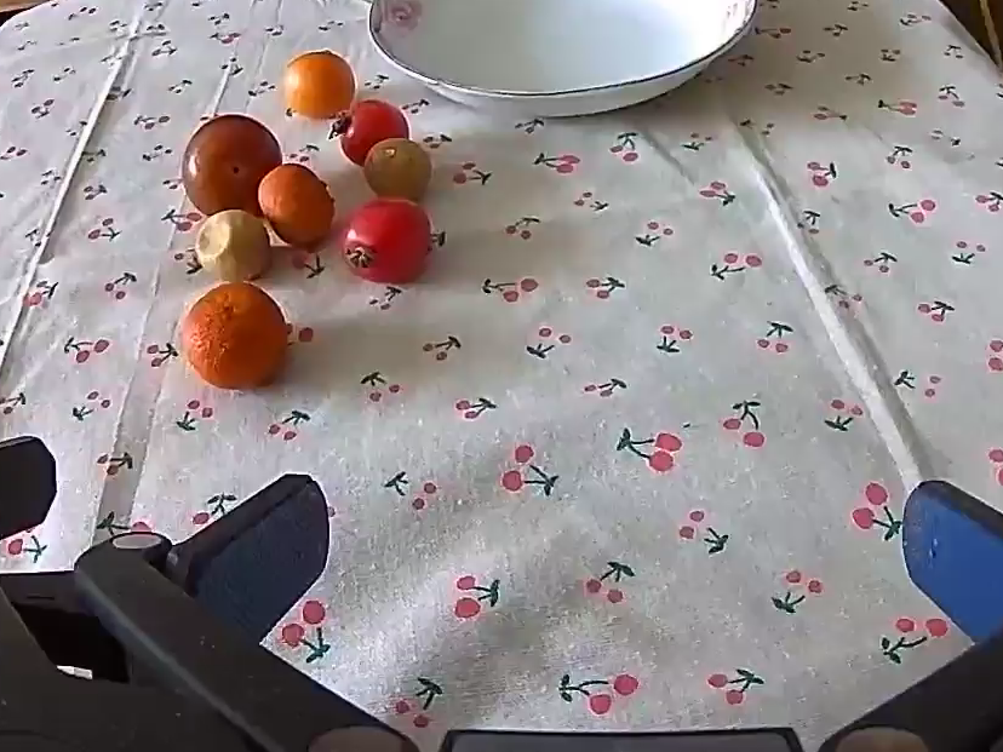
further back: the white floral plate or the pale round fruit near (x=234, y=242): white floral plate
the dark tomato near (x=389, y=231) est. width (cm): 3
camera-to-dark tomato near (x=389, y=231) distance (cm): 30
